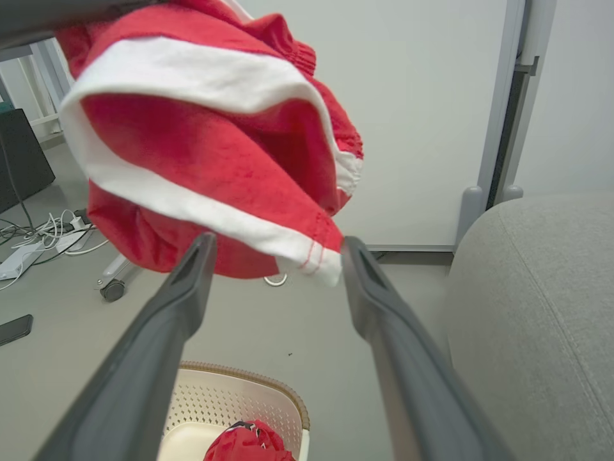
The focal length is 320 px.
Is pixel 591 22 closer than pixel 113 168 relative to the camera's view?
No

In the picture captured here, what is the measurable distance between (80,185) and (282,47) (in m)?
2.12

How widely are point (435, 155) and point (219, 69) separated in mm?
679

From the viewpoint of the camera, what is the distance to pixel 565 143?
0.65 metres

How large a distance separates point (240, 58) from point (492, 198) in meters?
0.78

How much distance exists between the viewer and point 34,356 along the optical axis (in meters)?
0.69

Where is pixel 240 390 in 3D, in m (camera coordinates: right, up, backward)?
(-0.103, -0.247, -0.473)

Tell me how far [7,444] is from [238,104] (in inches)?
32.37

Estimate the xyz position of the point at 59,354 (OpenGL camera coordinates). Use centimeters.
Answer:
(-60.3, -30.3, -69.7)

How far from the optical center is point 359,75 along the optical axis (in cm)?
63.1

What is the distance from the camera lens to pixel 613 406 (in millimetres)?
215

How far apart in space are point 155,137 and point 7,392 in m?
0.89

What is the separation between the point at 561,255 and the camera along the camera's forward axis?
1.109ft

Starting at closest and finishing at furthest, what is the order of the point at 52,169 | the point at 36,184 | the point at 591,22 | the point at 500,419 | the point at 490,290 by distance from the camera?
the point at 500,419, the point at 490,290, the point at 591,22, the point at 36,184, the point at 52,169

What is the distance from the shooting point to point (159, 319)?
70mm

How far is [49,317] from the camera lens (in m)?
0.81

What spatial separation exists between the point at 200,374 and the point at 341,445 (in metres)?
0.26

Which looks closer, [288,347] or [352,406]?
[352,406]

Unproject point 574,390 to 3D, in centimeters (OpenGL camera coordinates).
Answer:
(20.0, -11.9, -23.9)

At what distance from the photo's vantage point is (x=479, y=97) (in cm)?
62.5

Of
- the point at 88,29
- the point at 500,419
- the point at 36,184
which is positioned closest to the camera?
the point at 88,29

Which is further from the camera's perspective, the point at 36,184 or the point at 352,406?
the point at 36,184

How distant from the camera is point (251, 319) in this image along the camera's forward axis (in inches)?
29.91
